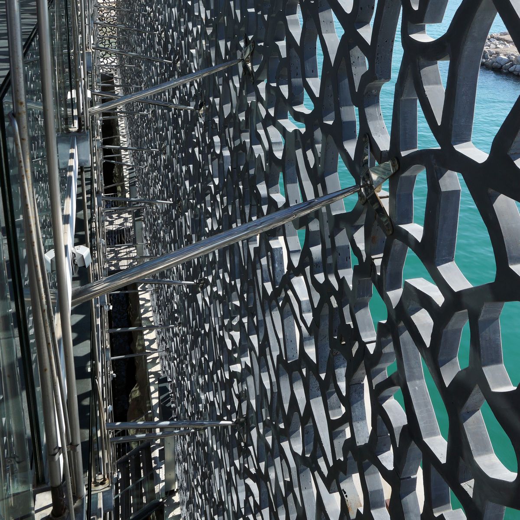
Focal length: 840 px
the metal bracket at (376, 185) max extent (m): 0.60
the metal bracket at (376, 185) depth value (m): 4.96
